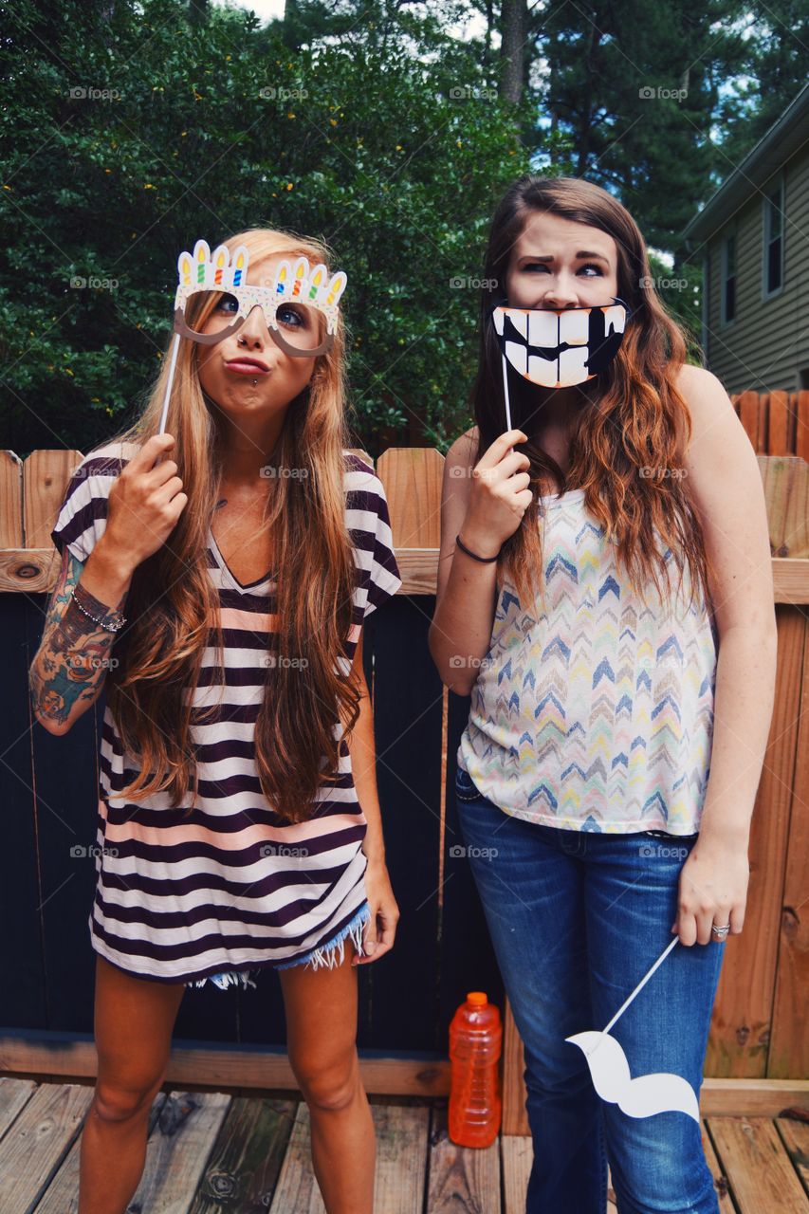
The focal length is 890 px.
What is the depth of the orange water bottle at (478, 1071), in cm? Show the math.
Endpoints: (476, 991), (473, 1149)
Real size ≈ 40.3 cm
Apparent size = √((476 - 473)² + (1149 - 991)²) = 158 px
Depth = focal length × real size / apparent size = 890 × 40.3 / 158 = 227.0 cm
